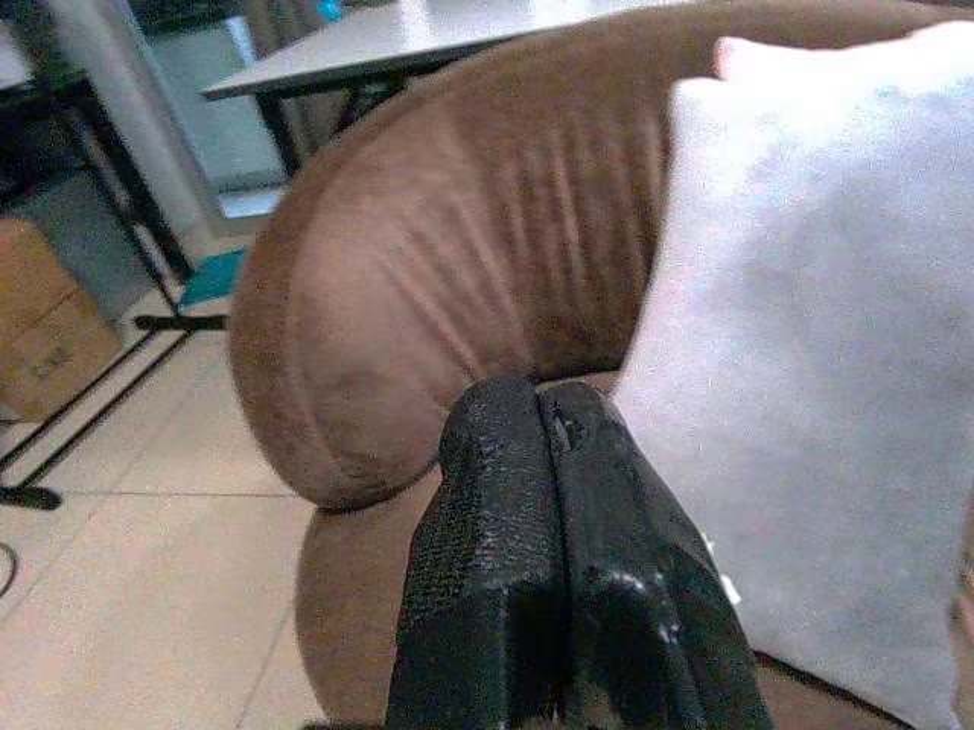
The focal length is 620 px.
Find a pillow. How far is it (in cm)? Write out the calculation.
Pixel: (796, 388)
Opposite edges: (793, 78), (793, 665)
Size in the image = 665 - 78 = 587 px
Actual size ≈ 39.0 cm
Depth = focal length × actual size / size in the image = 620 × 39.0 / 587 = 41.2 cm
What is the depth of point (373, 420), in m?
0.61
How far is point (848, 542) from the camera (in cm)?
37.2
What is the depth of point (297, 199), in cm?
62.3
